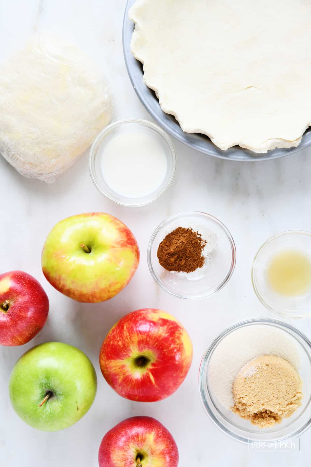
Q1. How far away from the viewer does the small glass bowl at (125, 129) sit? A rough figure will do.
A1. Around 22in.

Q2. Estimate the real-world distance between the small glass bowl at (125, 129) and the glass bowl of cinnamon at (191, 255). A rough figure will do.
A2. Around 5in.

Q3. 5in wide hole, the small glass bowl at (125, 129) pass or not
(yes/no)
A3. Yes.

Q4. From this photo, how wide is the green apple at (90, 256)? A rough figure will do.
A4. Around 3in.

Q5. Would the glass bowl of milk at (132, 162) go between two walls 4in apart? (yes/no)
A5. Yes.

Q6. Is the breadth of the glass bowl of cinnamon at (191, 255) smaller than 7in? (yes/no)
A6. Yes.

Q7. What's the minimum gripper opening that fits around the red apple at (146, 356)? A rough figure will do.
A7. Around 3in.

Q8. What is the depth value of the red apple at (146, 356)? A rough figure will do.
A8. Around 19in.

